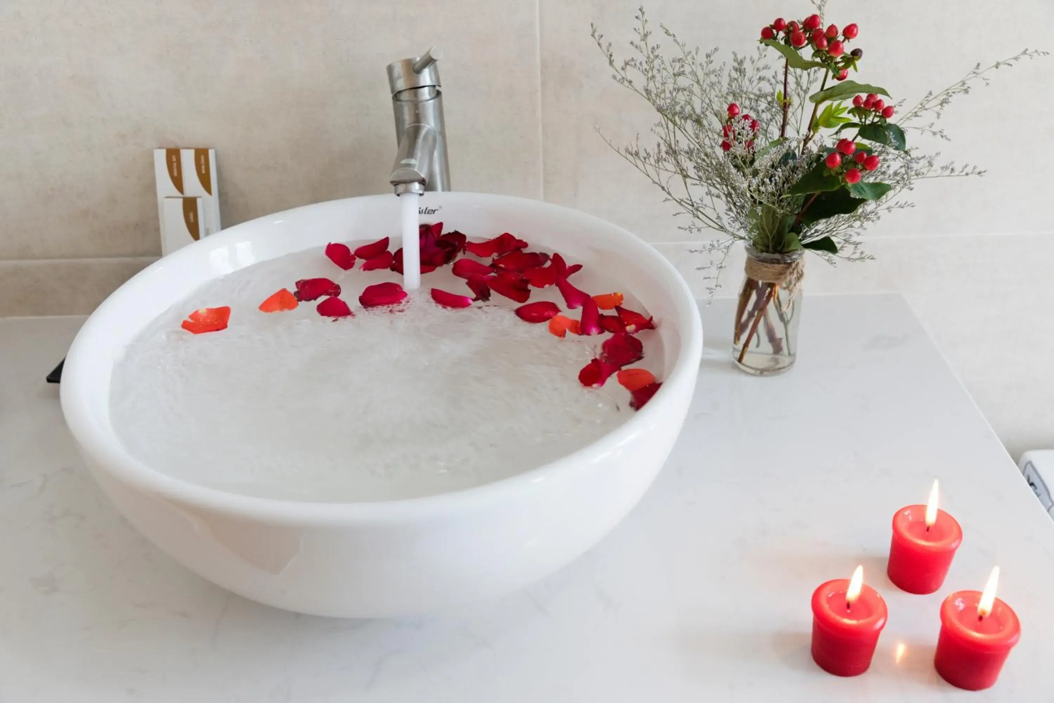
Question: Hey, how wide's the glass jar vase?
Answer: 5.2 cm

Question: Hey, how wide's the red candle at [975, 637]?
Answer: 4.5 cm

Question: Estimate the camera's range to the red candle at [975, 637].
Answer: 84.6 cm

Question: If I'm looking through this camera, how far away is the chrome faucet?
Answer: 112.5 cm

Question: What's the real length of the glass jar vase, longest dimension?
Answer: 10.0 cm

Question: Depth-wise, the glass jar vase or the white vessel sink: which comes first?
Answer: The white vessel sink

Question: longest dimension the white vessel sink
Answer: 35.2 cm

